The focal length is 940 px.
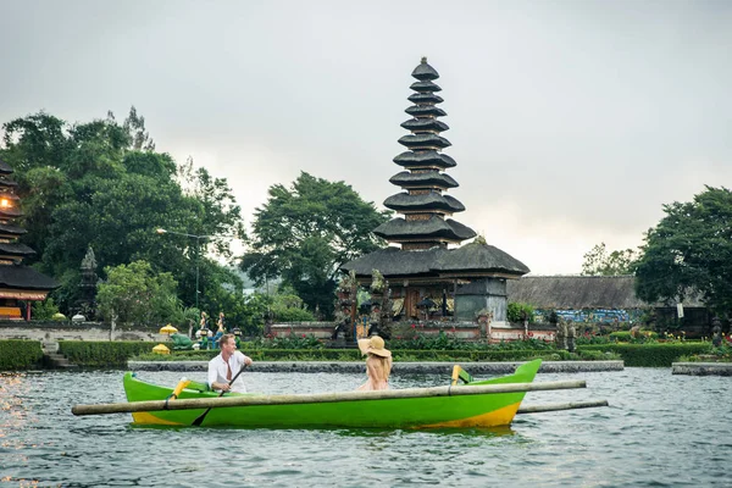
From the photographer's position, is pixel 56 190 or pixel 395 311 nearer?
pixel 395 311

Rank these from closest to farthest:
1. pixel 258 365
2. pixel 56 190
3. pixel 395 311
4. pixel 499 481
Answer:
1. pixel 499 481
2. pixel 258 365
3. pixel 395 311
4. pixel 56 190

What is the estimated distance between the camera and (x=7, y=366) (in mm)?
49656

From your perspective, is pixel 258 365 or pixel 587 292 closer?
pixel 258 365

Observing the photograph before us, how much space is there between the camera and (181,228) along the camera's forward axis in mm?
76312

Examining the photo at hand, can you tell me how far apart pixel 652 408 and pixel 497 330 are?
26.8 meters

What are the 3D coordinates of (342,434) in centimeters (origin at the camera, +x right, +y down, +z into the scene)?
(-50, 398, 1950)

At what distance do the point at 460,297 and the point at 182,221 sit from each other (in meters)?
28.4

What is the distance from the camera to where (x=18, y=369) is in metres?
50.2

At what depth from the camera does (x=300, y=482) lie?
1498cm

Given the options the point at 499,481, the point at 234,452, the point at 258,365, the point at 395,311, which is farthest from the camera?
the point at 395,311

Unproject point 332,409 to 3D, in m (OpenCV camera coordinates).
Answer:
(-0.70, 3.44, 19.45)

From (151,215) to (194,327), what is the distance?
9.88 metres

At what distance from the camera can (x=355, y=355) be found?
46.2 meters

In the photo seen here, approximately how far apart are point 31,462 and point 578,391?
20958 millimetres

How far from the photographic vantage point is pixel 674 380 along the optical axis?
1517 inches

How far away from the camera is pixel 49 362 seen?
52781 millimetres

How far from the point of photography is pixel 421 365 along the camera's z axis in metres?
42.6

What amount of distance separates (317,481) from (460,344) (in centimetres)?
3441

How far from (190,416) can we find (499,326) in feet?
123

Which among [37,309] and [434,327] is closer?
[434,327]

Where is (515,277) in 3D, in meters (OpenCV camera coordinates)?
(9.56, 2.15, 59.91)

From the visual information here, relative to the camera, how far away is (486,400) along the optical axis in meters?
19.3
